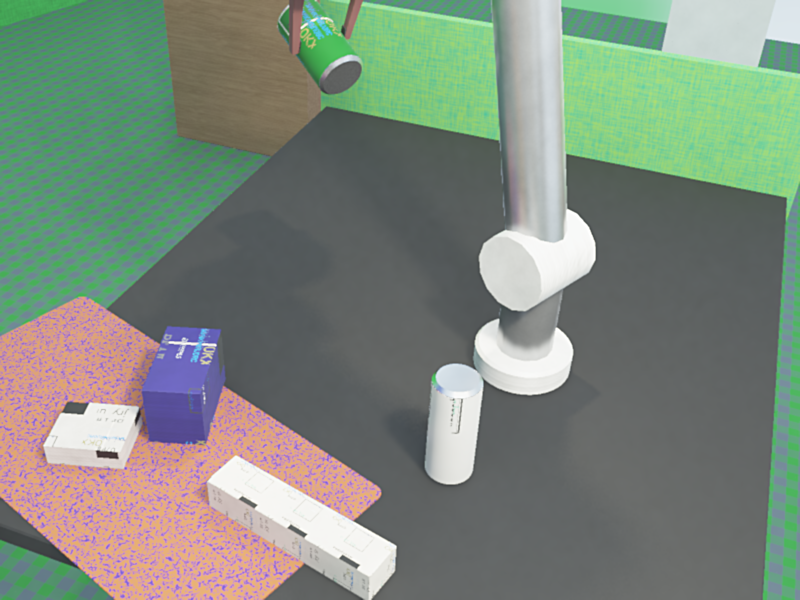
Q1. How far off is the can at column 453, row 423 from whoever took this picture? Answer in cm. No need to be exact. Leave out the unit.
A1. 96

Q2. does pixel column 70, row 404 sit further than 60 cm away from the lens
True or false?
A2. True

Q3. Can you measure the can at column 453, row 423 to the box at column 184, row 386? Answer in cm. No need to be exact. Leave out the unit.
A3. 30

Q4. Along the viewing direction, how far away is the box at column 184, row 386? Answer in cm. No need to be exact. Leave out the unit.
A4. 101

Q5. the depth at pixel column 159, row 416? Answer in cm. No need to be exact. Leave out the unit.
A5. 103

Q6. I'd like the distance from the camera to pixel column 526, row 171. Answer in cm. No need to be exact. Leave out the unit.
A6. 101

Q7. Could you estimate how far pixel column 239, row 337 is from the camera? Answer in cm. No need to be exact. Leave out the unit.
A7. 121

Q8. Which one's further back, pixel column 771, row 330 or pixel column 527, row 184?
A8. pixel column 771, row 330

